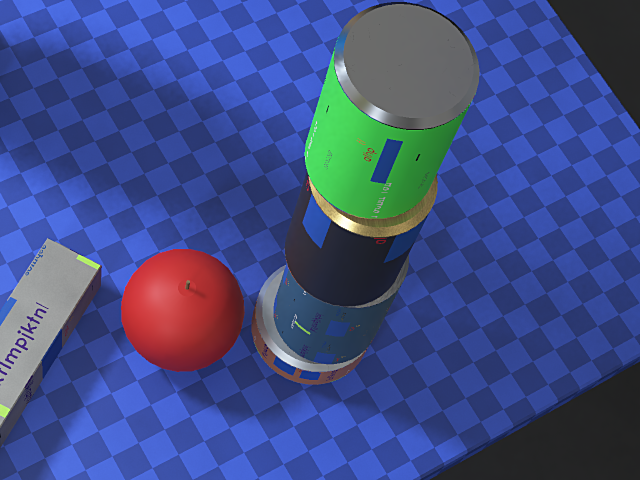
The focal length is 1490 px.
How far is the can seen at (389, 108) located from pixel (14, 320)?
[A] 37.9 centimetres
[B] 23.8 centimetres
A
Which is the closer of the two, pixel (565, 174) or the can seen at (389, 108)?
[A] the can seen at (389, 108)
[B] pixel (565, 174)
A
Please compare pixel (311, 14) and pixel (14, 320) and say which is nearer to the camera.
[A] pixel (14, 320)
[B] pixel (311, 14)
A
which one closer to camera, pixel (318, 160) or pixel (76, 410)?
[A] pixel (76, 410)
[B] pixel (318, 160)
B
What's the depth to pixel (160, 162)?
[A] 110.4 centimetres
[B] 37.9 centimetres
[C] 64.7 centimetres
A
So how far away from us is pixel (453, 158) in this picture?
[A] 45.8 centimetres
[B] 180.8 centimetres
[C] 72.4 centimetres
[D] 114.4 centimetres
D
